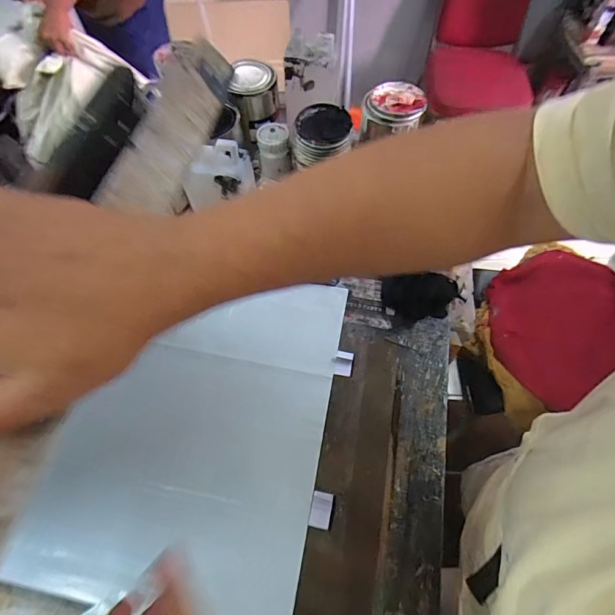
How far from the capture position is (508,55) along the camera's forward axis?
1.811 m

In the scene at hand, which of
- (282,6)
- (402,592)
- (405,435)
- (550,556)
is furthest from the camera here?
(282,6)

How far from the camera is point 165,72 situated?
0.700 metres

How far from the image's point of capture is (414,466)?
547 millimetres

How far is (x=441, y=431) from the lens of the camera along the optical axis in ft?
1.880

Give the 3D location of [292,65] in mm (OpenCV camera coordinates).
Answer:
(-26, -426, 678)

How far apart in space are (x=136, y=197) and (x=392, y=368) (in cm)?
48.4

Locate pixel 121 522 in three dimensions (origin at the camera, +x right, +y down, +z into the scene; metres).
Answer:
(-0.249, 0.288, 0.516)

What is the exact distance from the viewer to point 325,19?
1.796 m

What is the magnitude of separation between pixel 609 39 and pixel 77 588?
93.66 inches

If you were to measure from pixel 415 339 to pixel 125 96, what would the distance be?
529mm

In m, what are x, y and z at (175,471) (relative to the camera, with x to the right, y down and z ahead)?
(-0.184, 0.228, 0.537)

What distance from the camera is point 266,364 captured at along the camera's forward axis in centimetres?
62.4

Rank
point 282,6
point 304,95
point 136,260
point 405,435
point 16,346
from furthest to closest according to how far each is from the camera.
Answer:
point 282,6, point 304,95, point 405,435, point 136,260, point 16,346

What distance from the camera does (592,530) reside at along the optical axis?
0.238 metres

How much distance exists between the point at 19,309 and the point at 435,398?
55.9 cm

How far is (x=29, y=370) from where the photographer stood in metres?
0.160

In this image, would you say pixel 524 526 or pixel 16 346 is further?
pixel 524 526

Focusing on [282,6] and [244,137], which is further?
[282,6]

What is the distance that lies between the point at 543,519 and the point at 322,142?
60.1 centimetres

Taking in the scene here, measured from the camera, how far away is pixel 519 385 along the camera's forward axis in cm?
79.1

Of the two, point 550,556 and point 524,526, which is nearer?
point 550,556

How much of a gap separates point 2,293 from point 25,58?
137.2cm
